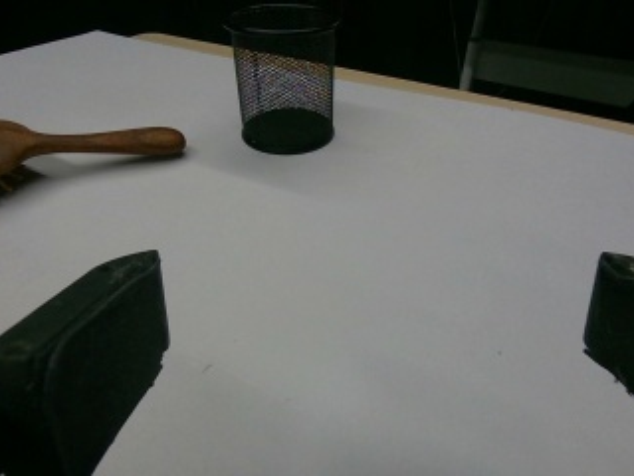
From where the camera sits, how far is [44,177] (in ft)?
1.099

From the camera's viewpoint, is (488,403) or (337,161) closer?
(488,403)

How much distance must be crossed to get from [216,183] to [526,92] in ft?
6.020

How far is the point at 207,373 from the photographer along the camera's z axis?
0.668 ft

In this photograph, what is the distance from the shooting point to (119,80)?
49.3 cm

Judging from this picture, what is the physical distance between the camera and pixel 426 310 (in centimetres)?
23.1

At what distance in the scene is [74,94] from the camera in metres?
0.462

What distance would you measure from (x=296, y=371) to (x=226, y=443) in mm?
43

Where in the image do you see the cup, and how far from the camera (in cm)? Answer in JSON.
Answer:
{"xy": [288, 82], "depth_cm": 32.5}

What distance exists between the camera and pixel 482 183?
32.8cm

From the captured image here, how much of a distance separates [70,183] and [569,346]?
0.347 metres

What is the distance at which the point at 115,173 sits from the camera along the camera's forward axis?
340 mm

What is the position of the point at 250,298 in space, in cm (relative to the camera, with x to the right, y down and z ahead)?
(-3.6, 3.3, 23.9)

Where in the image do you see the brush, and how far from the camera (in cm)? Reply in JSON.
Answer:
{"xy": [18, 149], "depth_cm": 30.5}

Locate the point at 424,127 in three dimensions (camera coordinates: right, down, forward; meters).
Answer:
(0.102, -0.104, 0.403)

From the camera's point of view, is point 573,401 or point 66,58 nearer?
point 573,401

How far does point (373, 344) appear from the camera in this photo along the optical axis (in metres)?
0.215

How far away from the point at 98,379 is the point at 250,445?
0.128 m

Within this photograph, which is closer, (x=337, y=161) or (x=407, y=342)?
(x=407, y=342)
